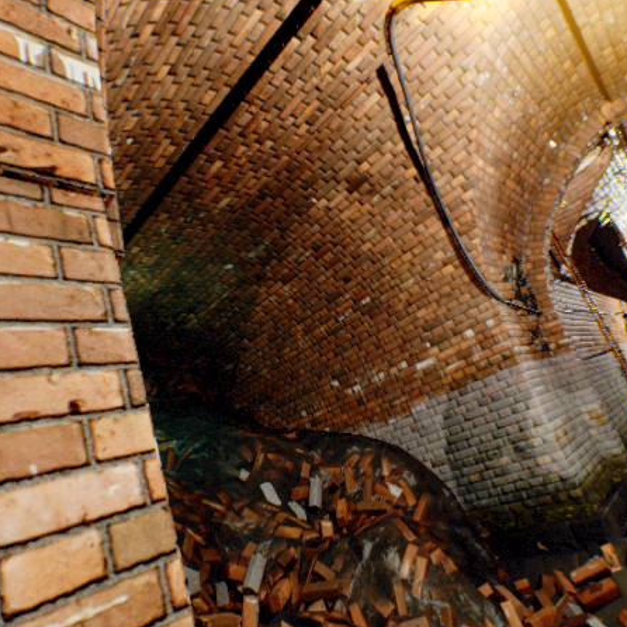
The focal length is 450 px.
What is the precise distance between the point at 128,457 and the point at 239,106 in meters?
3.38

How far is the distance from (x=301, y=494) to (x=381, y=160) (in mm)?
3630

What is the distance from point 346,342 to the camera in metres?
6.00

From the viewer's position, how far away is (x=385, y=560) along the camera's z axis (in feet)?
12.5

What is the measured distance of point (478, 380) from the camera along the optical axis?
492 cm

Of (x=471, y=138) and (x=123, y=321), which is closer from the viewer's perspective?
(x=123, y=321)

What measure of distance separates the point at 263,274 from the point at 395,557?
3618mm

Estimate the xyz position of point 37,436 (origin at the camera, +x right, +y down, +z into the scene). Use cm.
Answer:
(-46, 21, 77)

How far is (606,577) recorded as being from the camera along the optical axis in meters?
3.57

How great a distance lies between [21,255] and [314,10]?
298 centimetres

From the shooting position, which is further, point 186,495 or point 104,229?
point 186,495

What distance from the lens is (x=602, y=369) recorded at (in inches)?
288

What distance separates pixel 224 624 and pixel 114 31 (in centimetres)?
336

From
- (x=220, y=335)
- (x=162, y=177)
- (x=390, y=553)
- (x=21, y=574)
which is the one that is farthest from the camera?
(x=220, y=335)

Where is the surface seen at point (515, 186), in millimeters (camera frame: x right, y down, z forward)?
(2379, -1490, 5258)

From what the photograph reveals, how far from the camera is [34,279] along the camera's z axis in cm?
89

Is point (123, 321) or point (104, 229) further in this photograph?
point (104, 229)

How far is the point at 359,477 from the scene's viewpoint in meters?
5.22

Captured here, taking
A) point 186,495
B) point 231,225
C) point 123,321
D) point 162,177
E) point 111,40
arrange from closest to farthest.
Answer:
point 123,321 → point 111,40 → point 162,177 → point 186,495 → point 231,225

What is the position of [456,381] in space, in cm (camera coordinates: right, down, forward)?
(164, 79, 509)

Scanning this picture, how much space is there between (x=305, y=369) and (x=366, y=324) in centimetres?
128

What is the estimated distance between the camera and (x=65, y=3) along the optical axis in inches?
45.0

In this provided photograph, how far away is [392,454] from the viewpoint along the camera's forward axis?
5.37 meters
